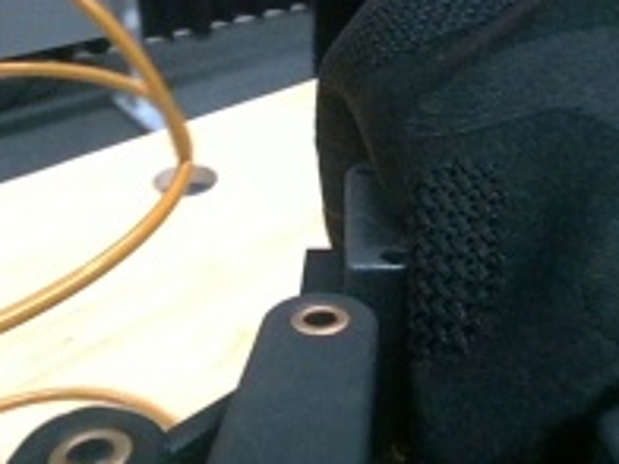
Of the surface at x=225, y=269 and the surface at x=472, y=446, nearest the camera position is the surface at x=472, y=446.
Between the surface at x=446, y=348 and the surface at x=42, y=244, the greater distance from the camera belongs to the surface at x=42, y=244.
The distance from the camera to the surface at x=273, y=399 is 0.065 m.
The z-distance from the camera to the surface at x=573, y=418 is 0.065 m.
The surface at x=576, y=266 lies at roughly 0.068 m from the camera.
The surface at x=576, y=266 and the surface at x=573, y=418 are 0.015 m apart.
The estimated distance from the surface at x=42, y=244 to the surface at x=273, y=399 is 0.444 m.
